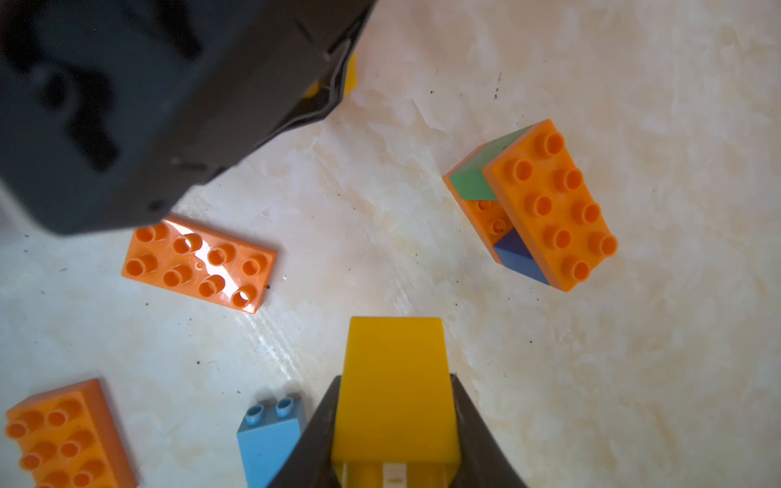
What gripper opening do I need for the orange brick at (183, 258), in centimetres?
3.3 centimetres
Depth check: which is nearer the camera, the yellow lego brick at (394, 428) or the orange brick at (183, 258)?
The yellow lego brick, it seems.
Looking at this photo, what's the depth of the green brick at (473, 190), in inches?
Somewhere near 5.5 inches.
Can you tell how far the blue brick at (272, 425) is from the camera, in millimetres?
Close to 147 millimetres.
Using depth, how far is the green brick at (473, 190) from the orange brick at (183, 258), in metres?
Straight line: 0.149 metres.
